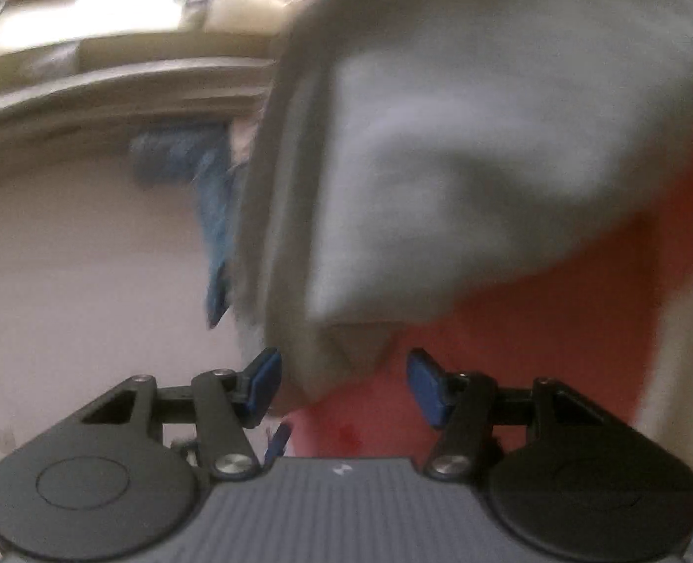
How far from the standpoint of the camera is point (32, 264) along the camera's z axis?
3.353 ft

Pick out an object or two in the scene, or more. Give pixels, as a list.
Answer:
- blue fabric (212, 214)
- grey garment (459, 174)

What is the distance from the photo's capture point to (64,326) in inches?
41.00

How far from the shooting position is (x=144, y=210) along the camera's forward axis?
134.1 centimetres

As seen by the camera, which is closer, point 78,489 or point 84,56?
point 78,489

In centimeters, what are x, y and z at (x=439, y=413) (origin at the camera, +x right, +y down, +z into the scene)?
(2.4, 3.4, 8.8)

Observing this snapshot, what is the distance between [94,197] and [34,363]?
0.717 metres

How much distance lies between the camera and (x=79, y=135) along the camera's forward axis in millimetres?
1126

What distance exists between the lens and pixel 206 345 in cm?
130.8

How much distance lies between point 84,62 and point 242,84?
808 millimetres

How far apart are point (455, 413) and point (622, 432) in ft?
0.128

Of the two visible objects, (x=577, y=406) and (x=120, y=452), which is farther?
(x=577, y=406)

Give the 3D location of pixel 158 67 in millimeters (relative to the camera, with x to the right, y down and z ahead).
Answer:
(-792, -904, 1198)

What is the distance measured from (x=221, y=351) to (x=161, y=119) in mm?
966

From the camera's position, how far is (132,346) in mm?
1163

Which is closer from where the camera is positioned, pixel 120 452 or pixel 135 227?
pixel 120 452

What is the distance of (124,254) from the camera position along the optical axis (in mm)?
1250

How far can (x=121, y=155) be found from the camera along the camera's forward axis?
51.46 inches
